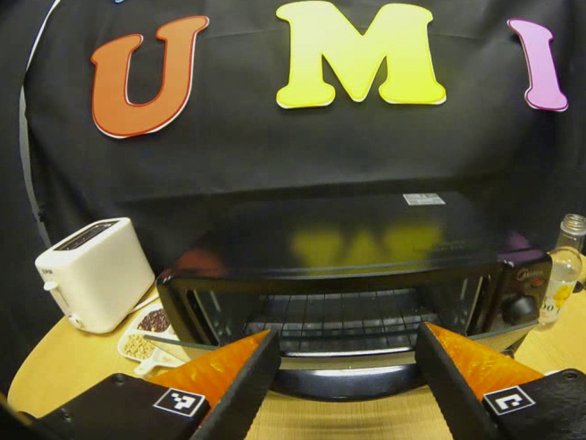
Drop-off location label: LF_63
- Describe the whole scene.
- A black toaster oven sits on a light wooden table in front of a black cloth backdrop decorated with large colourful letters. To its left are a white toaster and a white divided dish holding small food pieces, and to its right is a clear bottle. Two gripper fingers with orange inner parts come in from the bottom of the view.
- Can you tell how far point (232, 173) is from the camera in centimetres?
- It's 54 cm away.
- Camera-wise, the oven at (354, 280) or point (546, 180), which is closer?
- That would be the oven at (354, 280).
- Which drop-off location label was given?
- The drop-off location label is LF_63.
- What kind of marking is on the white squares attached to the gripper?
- Black-and-white fiducial-style patterns
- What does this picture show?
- A robot gripper's two fingers reach toward a black toaster oven on a wooden table, with a white toaster to the left and a bottle to the right.
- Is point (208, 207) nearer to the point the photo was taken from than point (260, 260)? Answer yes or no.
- No
